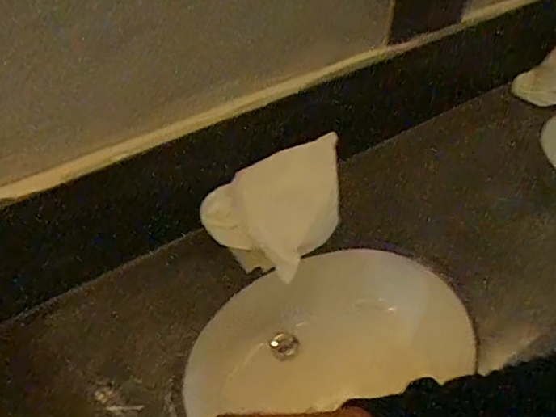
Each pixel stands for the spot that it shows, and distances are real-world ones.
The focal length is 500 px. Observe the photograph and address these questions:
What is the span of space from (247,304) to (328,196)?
303 mm

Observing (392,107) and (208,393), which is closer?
(392,107)

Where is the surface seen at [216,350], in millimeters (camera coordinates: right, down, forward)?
(-108, 252, 883)

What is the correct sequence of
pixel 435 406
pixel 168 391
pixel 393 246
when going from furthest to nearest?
pixel 393 246
pixel 168 391
pixel 435 406

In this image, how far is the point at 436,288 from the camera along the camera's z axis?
871mm

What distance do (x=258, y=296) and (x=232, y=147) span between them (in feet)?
0.922

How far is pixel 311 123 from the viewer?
699mm

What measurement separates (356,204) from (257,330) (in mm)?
293

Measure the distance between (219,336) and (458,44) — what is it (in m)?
0.629

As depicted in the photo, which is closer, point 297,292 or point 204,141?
point 204,141

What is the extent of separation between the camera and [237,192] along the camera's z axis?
2.410ft

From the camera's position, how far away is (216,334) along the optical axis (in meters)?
0.872

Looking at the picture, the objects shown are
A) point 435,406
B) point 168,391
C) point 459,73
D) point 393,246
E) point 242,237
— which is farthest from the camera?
point 393,246

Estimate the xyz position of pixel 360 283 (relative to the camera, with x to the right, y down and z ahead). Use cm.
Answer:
(14.8, 13.3, 88.7)

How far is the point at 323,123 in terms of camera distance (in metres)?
0.702

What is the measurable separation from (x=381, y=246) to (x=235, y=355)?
1.077 ft

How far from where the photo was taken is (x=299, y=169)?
0.656 meters

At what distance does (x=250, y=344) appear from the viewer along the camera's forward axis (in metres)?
0.898

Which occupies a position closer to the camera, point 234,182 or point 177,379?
point 177,379

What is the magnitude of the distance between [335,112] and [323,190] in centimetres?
13.0

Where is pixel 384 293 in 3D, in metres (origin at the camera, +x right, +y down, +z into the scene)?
(0.191, 0.153, 0.894)

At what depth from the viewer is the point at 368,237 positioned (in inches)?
32.46

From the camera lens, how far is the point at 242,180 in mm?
720
